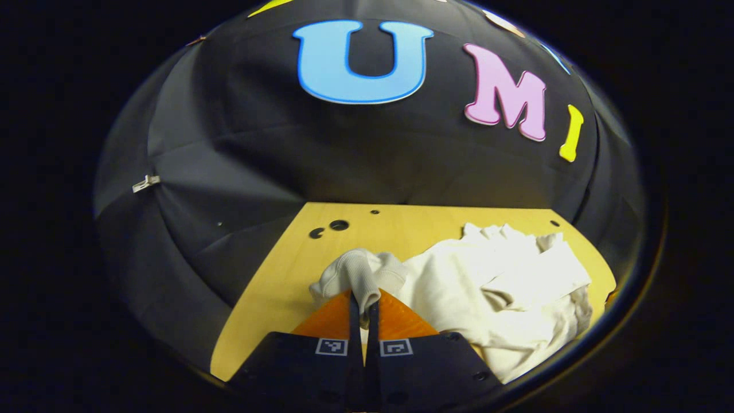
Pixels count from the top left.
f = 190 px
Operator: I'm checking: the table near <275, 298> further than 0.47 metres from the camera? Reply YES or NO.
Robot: NO
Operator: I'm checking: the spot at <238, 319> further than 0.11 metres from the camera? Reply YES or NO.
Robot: YES
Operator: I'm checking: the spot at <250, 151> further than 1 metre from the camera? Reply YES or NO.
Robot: NO
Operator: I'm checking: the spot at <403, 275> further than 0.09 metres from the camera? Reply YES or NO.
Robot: YES
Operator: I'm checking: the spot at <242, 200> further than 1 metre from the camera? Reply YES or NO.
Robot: NO
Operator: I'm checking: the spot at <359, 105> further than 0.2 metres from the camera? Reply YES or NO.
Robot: YES
